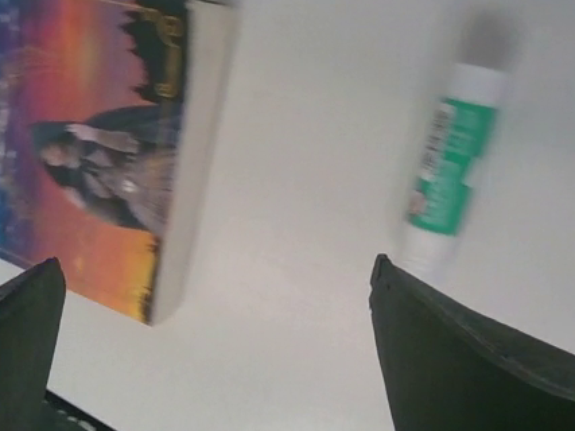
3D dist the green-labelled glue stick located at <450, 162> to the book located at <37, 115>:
18.1 cm.
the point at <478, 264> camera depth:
23.3 cm.
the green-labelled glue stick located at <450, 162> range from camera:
22.3 cm.
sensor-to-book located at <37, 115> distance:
25.7 cm.
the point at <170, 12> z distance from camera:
21.7 cm.
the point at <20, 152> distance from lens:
26.6 cm.
